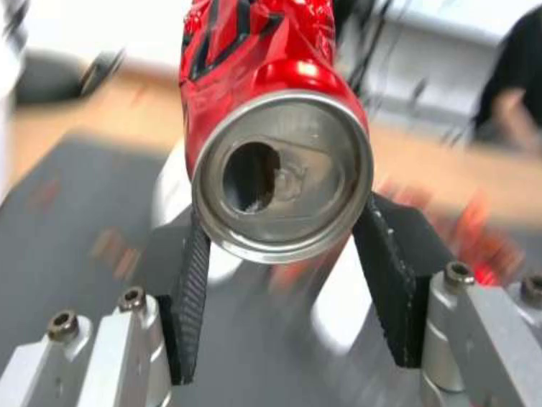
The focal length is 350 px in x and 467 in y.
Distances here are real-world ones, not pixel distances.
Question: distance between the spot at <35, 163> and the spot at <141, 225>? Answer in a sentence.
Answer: Measured in 3D, the distance from the spot at <35, 163> to the spot at <141, 225> is 10 centimetres.

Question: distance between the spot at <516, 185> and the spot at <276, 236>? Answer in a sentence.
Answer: Measured in 3D, the distance from the spot at <516, 185> to the spot at <276, 236> is 30 centimetres.

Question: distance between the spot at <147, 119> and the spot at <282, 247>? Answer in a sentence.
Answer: Measured in 3D, the distance from the spot at <147, 119> to the spot at <282, 247> is 26 centimetres.

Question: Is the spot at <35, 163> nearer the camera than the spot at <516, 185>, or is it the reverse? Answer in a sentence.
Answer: In the comparison between the spot at <35, 163> and the spot at <516, 185>, the closer to the camera is the spot at <35, 163>.

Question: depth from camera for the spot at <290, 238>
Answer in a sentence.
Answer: In this image, the depth of the spot at <290, 238> is roughly 12 centimetres.

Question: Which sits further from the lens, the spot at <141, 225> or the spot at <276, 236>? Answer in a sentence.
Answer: For the spot at <276, 236> versus the spot at <141, 225>, the deeper object is the spot at <141, 225>.

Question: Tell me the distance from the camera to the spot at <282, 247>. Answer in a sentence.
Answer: Along the camera's viewing axis, the spot at <282, 247> is 12 centimetres out.

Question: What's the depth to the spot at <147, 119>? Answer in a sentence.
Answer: The camera sees the spot at <147, 119> at a depth of 34 centimetres.

